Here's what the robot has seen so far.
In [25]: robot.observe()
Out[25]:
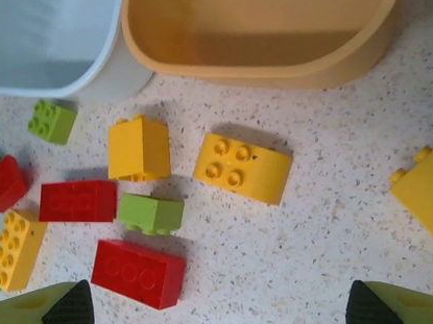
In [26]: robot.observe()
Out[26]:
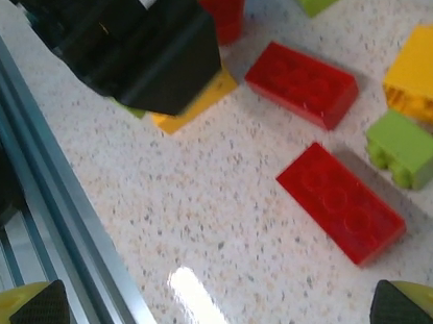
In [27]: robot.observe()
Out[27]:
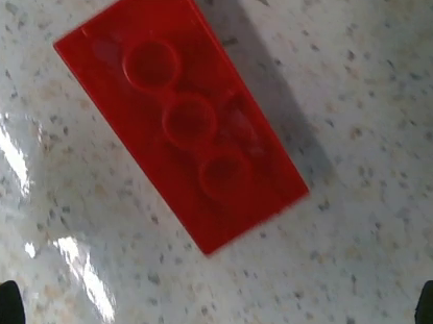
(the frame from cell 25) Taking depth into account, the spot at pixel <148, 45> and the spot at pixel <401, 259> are 19 cm apart.
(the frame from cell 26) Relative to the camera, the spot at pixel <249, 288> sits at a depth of 24 cm.
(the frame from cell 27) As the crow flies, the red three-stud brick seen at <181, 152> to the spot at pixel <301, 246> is 6 cm.
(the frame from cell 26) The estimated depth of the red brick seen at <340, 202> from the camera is 21 cm.
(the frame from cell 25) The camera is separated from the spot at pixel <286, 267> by 25 cm.
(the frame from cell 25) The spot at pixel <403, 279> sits 22 cm from the camera.
